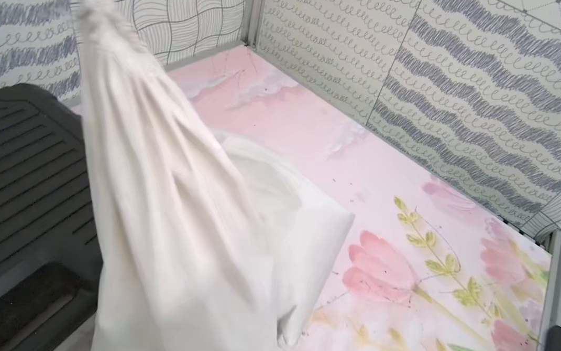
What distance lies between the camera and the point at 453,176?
69.7cm

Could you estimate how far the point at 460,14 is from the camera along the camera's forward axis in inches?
22.26

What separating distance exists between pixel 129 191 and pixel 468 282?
0.478 metres

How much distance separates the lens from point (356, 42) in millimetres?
700

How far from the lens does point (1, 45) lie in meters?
0.465

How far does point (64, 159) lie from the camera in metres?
0.384

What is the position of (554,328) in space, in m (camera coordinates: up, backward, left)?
(-0.194, -0.460, -0.371)

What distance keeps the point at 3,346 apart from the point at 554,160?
751mm

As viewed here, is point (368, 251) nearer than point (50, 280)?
No

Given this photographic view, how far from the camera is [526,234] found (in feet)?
2.039

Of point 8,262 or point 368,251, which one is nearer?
point 8,262

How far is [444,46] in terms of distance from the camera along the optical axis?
23.69 inches

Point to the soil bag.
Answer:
(170, 215)

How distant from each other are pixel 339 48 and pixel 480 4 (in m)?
0.265

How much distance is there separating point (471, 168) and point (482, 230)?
140 mm

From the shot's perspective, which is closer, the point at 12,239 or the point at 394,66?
the point at 12,239

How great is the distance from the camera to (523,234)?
2.045ft

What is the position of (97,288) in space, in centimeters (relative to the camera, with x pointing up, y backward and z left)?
(-9.5, -31.9, 16.3)
